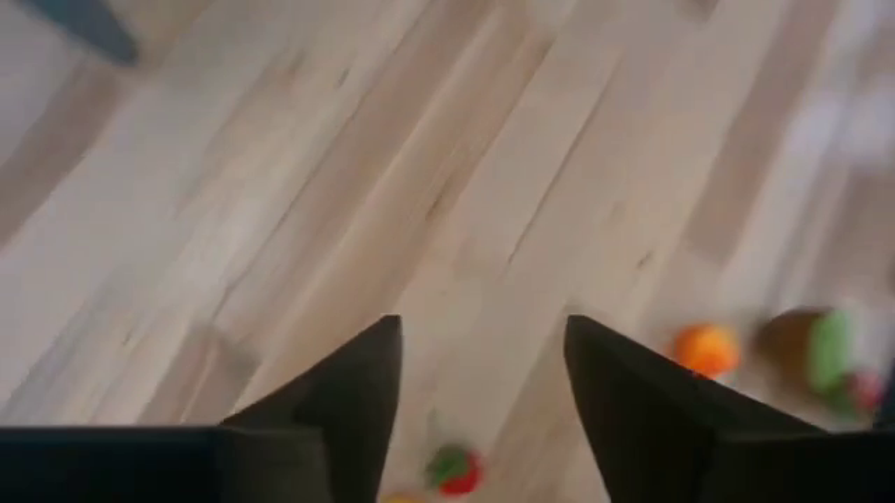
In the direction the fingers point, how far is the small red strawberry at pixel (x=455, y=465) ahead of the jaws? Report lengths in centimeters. Approx. 9.0 cm
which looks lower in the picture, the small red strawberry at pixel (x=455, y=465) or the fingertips The small red strawberry at pixel (x=455, y=465)
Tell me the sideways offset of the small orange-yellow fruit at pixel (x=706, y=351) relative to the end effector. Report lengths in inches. Right: 5.5 in
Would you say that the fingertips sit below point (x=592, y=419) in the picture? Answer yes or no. No
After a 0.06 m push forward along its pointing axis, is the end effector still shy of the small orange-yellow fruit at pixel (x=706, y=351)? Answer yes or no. Yes
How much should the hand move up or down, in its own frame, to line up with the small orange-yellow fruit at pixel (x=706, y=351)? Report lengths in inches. Down: 3.4 in
